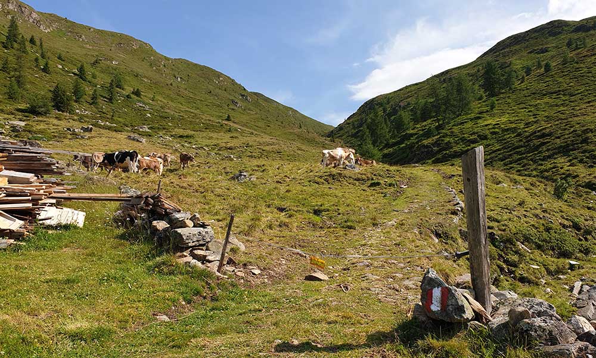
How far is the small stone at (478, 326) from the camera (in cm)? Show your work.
Endpoints: (468, 329), (486, 326)
Actual size ≈ 28.9 cm
Size in the image = √((486 - 468)² + (329 - 326)²) = 18 px
Focal length ≈ 290 px
Depth = focal length × actual size / size in the image = 290 × 28.9 / 18 = 465.6 cm
